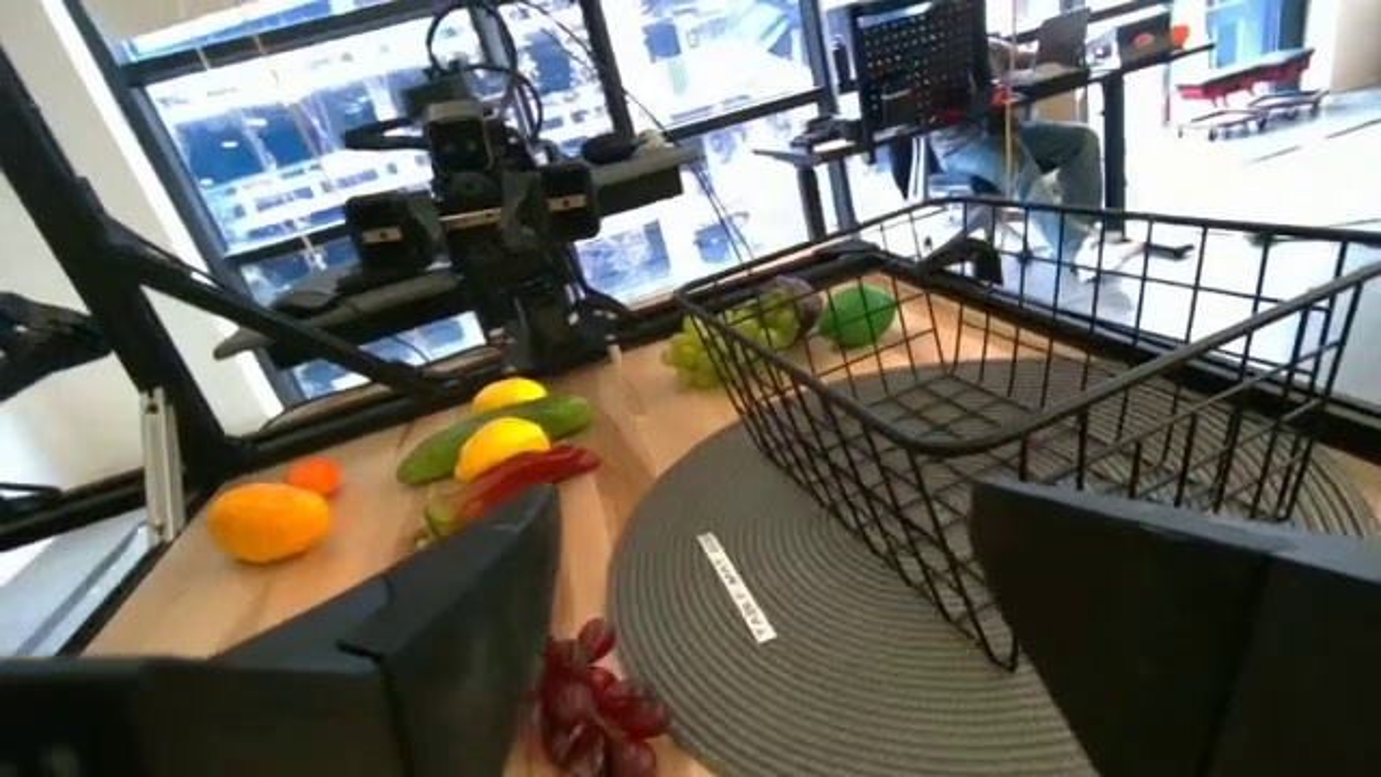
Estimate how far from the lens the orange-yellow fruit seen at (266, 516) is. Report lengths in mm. Its depth is about 499 mm.
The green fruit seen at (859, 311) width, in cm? About 5.7 cm.
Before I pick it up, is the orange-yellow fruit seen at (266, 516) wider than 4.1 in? no
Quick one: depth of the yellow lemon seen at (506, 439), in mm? 522 mm from the camera.
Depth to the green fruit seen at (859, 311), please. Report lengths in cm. I'd say 59.8 cm.
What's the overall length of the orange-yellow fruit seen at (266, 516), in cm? Somewhere around 8.6 cm.
